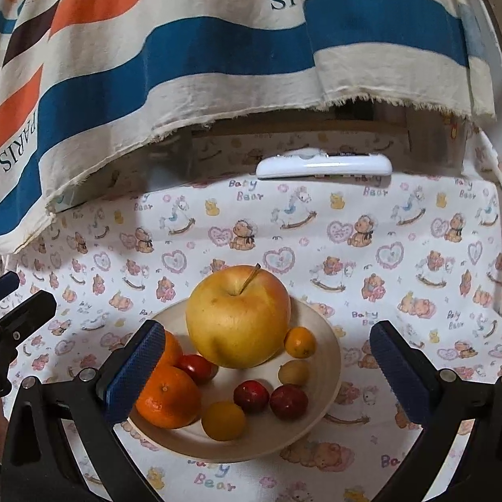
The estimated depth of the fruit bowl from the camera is 133 mm.
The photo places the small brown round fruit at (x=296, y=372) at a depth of 169 mm.
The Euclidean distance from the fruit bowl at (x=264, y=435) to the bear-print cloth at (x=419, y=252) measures 252 mm.
